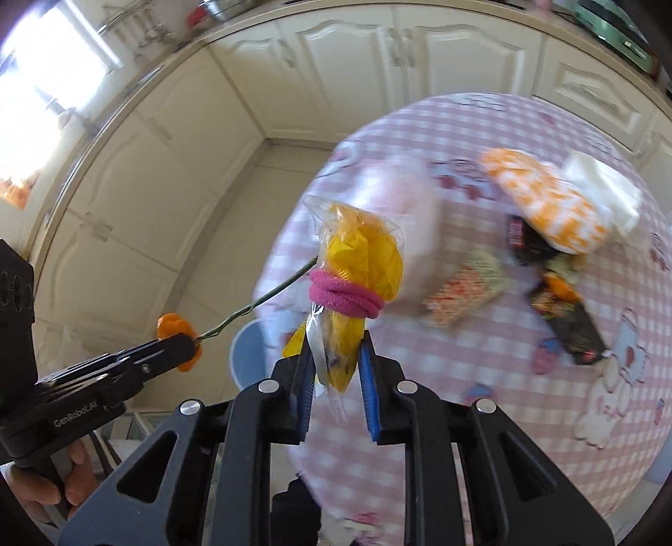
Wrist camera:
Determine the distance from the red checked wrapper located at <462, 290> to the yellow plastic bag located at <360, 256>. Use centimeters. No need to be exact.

11

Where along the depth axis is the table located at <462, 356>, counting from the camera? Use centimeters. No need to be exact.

17

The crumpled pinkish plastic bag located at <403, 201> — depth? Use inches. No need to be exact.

7

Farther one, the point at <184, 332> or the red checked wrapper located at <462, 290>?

red checked wrapper located at <462, 290>

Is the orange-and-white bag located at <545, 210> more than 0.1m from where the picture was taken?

Yes.

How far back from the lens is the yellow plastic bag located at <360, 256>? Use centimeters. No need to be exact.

10

